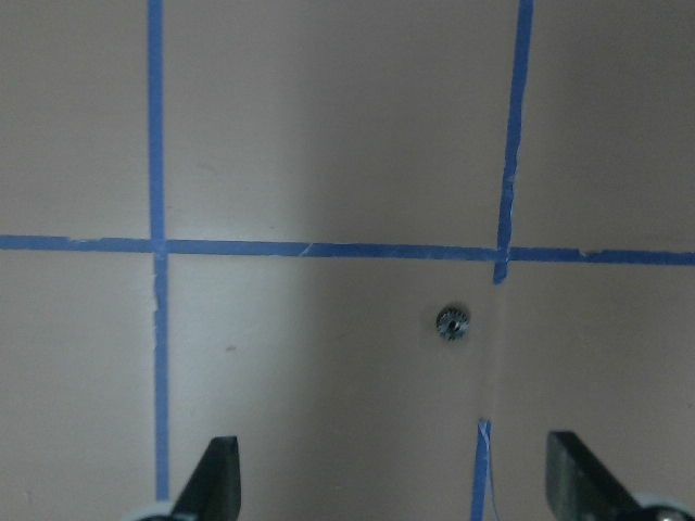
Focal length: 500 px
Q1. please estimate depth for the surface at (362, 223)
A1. Depth: 356 mm.

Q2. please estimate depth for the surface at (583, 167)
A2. About 350 mm from the camera.

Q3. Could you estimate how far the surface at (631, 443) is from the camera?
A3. The depth is 383 mm.

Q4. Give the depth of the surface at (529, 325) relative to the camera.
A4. Depth: 368 mm.

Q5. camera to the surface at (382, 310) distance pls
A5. It's about 366 mm away.

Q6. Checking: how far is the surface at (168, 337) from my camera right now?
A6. Close to 369 mm.

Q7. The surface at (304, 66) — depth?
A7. That's 339 mm.

